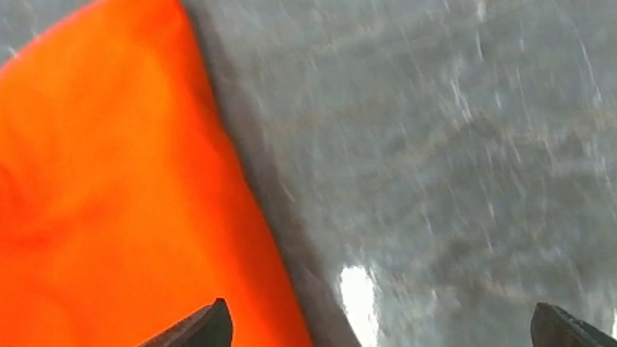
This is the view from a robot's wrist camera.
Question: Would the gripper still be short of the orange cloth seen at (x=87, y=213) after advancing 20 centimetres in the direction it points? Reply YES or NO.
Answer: NO

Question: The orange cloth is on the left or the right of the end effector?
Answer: Left!

